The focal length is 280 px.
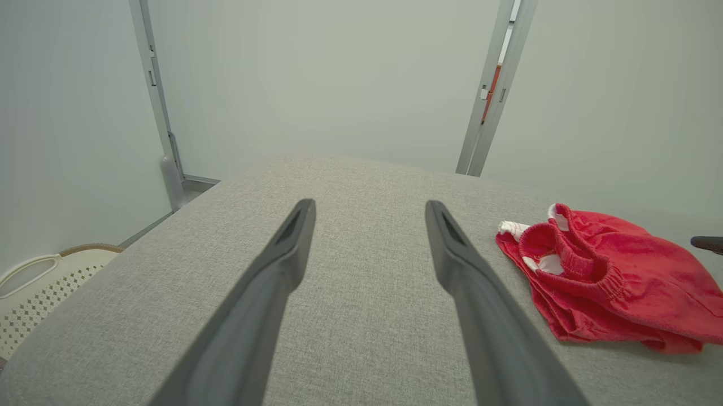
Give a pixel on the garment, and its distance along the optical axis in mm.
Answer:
(610, 276), 206 mm

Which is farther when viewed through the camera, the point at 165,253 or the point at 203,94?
the point at 203,94

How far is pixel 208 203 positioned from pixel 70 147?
0.402 m

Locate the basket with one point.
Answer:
(34,287)

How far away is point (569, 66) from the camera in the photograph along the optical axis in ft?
2.184

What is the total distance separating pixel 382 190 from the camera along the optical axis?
16.59 inches

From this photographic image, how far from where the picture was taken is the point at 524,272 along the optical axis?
274mm

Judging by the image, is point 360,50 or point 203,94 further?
point 203,94

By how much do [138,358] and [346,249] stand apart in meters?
0.193

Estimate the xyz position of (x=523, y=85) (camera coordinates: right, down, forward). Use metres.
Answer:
(0.424, -0.284, 0.706)

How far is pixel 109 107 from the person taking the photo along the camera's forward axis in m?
0.579

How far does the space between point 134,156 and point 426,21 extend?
797 millimetres

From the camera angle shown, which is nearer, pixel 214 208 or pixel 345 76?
pixel 214 208

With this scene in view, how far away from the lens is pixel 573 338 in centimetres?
22.3

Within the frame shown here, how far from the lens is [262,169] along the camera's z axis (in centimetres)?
47.7

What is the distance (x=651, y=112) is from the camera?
669 mm

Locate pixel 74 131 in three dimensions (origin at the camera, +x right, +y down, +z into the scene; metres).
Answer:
(-0.567, -0.125, 0.519)

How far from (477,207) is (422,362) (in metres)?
0.247

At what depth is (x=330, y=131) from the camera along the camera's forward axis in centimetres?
86.2
